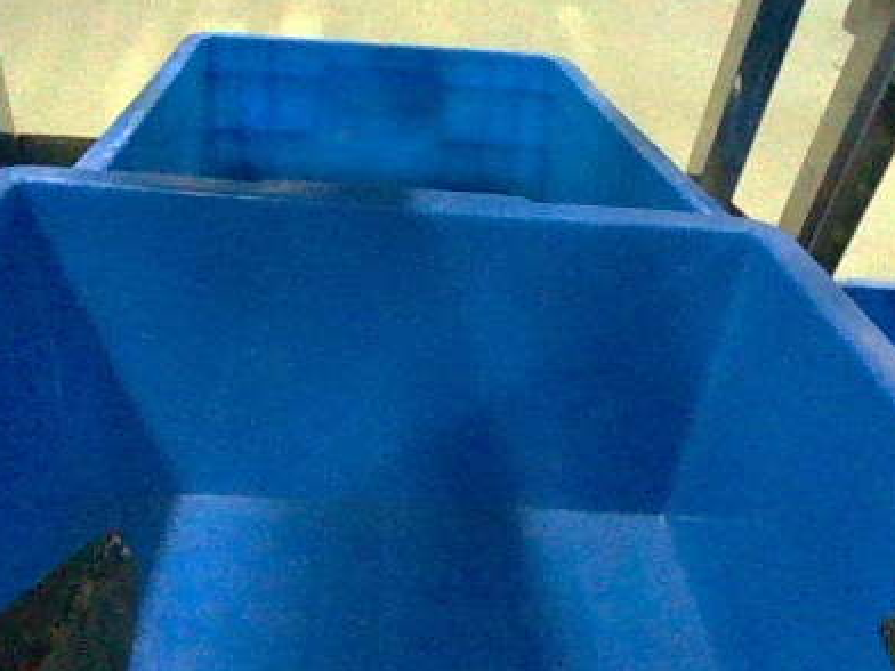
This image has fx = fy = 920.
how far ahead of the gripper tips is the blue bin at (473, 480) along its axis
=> 311 mm ahead.
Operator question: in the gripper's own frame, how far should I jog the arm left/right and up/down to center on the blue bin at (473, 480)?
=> Go 5 mm to the right and 223 mm down.
